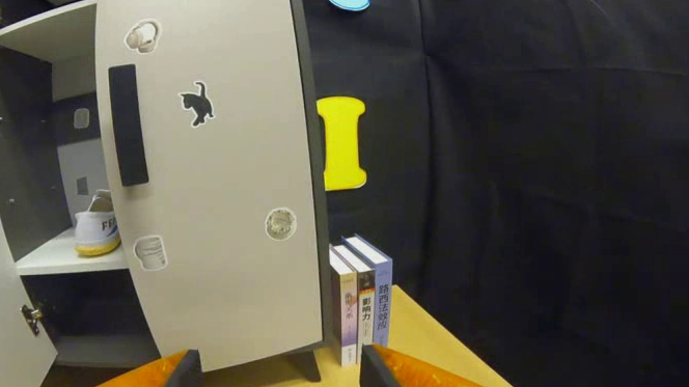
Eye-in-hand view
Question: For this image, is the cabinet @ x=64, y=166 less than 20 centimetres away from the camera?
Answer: no

